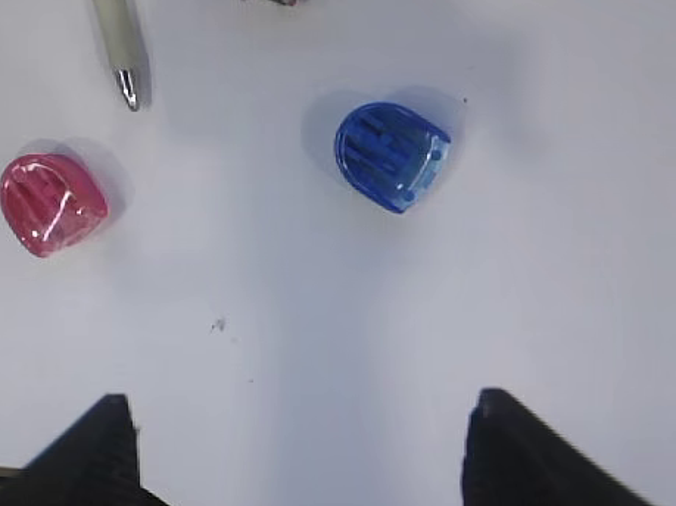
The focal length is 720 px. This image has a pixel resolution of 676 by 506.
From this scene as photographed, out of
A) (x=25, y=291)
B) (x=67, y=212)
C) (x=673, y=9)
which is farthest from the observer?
(x=25, y=291)

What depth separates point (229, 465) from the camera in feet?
1.048

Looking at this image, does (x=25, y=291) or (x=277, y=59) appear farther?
(x=25, y=291)

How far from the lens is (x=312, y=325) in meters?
0.304

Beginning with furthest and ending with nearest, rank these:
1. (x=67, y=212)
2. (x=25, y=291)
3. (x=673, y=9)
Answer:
(x=25, y=291)
(x=67, y=212)
(x=673, y=9)

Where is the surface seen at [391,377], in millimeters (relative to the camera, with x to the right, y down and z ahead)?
(22, 52, 303)

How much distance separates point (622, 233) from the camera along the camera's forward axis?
0.926 feet

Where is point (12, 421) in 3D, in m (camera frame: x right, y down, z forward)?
(-0.151, 0.079, 0.331)

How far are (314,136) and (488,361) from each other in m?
0.115

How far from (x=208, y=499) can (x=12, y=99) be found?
0.643ft

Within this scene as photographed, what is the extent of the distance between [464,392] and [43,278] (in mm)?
190

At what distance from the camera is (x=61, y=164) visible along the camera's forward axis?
0.292 meters

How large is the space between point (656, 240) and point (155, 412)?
21.9 cm

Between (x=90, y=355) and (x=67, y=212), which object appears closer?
(x=67, y=212)

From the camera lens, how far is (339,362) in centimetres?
30.5

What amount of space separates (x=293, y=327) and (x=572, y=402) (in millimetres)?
116

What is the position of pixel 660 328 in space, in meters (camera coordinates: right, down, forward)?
(0.124, 0.029, 0.286)

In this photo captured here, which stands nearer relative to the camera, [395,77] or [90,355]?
[395,77]

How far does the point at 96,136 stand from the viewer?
0.998 feet

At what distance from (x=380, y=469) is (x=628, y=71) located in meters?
0.186

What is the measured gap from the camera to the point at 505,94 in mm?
280

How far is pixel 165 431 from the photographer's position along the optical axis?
321 mm

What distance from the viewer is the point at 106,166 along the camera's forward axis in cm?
30.6
